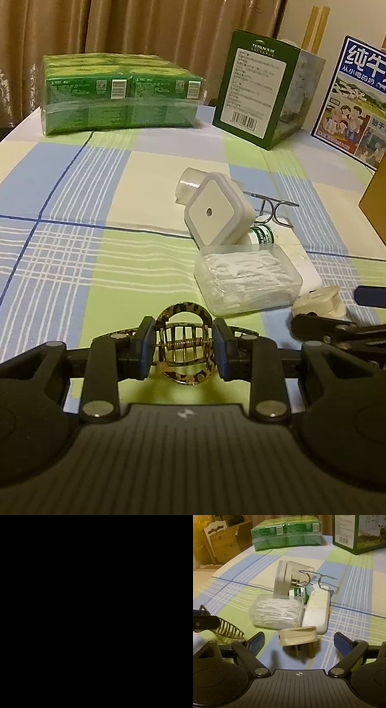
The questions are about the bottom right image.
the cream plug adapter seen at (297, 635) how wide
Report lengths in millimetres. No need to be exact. roughly 20 millimetres
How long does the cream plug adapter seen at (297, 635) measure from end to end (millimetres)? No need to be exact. Best guess, 48 millimetres.
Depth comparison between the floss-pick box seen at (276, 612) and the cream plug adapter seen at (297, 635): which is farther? The floss-pick box lies farther out.
